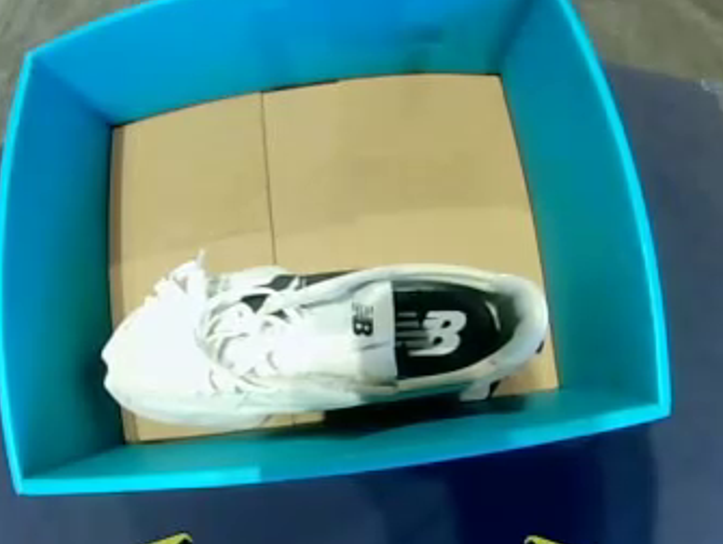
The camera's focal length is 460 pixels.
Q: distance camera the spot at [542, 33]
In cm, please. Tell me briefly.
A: Roughly 28.7cm from the viewpoint.
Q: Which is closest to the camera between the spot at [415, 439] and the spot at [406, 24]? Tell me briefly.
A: The spot at [415, 439], by the look of it.
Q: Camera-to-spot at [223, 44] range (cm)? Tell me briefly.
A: Maybe 30.5cm.
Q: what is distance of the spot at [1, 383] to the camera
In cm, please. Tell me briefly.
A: Maybe 19.4cm.
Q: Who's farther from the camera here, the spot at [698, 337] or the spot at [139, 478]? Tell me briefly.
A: Farther: the spot at [698, 337]
